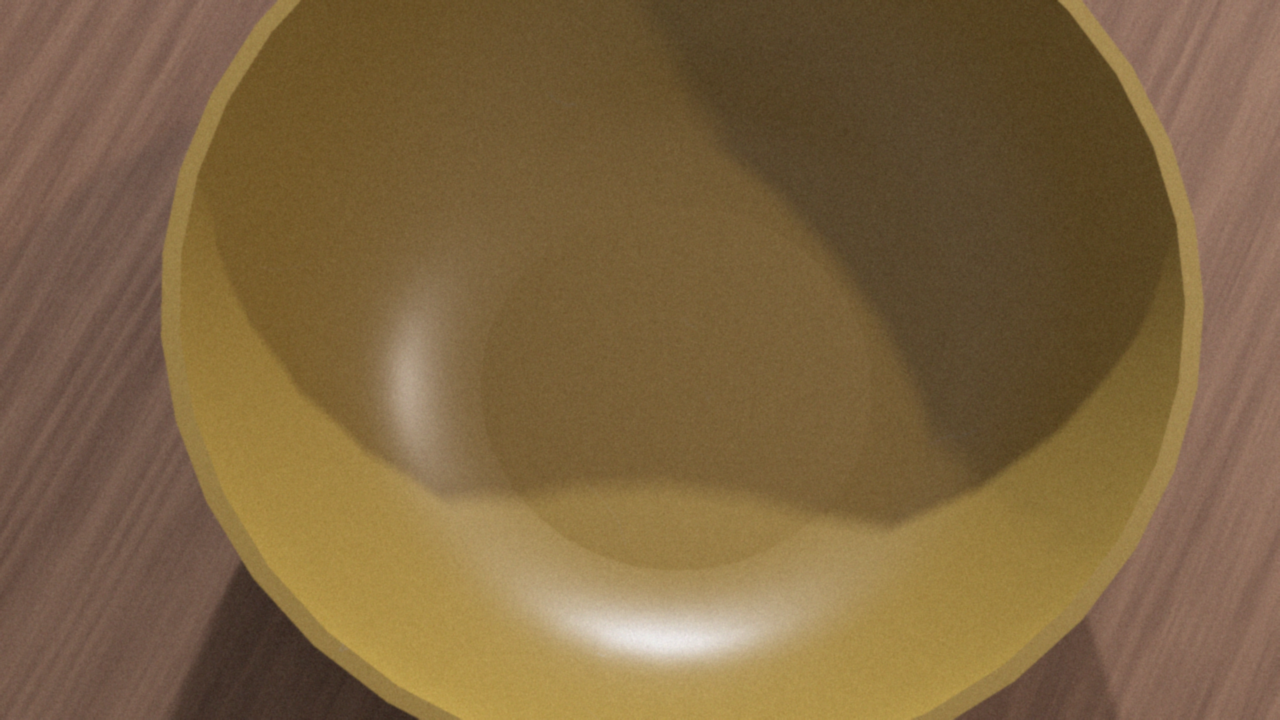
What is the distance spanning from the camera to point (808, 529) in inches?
21.95

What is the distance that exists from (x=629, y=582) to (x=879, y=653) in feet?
0.15

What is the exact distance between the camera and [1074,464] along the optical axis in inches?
21.19

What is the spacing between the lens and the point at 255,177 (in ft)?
1.79

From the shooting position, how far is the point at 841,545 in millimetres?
556

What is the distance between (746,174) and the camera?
1.906ft

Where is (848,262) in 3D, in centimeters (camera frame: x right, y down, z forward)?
(3.7, -1.7, 57.5)

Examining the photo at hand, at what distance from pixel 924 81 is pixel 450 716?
148 millimetres

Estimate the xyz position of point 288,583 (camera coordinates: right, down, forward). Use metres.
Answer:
(-0.055, 0.035, 0.507)

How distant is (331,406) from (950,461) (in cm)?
10.6

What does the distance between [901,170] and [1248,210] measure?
65 millimetres

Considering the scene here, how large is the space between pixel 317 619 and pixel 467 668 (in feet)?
0.12

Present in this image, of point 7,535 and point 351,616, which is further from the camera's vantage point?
point 7,535

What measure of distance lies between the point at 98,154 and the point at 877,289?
142 mm

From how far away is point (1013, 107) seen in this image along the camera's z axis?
1.835 feet

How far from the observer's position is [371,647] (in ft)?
1.69

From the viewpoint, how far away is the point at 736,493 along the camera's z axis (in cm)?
56.0

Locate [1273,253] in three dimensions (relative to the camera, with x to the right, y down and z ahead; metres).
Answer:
(0.113, -0.019, 0.582)

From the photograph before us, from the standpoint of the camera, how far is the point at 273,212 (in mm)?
550
